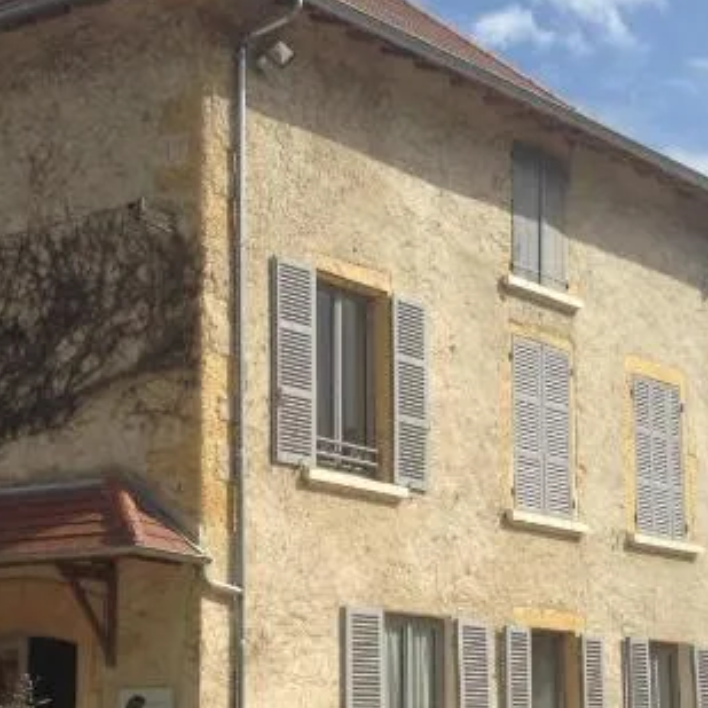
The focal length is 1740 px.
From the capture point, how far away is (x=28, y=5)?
1282cm

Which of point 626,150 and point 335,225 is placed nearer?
point 335,225

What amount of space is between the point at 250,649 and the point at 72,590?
131 cm

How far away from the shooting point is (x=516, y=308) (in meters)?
15.5

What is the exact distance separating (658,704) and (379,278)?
18.2 feet

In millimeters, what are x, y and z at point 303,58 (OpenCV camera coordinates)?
(-395, -2285, 13628)

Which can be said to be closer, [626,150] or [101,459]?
[101,459]

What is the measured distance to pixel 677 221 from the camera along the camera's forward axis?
18077 mm

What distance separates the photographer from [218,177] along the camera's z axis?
41.5ft

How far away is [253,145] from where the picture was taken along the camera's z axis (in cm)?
1303

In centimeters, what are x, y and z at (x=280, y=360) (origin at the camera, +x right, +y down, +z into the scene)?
(-54, 5, 1278)

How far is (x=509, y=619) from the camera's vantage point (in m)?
14.6

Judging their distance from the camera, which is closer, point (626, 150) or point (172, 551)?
point (172, 551)

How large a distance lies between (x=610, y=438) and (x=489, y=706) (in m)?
3.35

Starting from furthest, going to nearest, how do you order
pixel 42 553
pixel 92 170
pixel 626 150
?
pixel 626 150
pixel 92 170
pixel 42 553

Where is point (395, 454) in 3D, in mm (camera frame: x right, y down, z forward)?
(321, 789, 13653)

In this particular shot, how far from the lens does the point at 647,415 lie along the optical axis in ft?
55.8

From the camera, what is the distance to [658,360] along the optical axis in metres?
17.4

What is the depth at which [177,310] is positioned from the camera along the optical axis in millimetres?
12350

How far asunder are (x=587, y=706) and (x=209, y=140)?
6.13 m

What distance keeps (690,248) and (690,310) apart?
0.67 meters

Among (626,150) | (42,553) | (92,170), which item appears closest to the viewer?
(42,553)

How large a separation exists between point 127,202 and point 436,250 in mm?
2995
